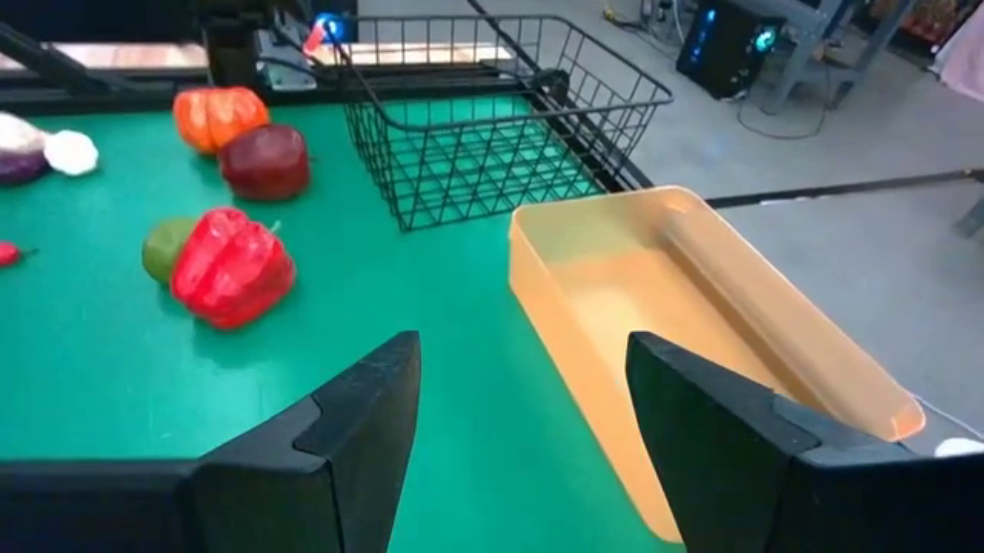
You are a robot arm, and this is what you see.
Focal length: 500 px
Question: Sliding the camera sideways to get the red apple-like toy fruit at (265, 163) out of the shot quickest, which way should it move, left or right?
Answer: Right

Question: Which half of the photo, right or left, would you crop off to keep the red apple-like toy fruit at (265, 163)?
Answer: Right

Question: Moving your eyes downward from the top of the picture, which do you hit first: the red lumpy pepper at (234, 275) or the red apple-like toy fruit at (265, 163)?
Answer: The red apple-like toy fruit

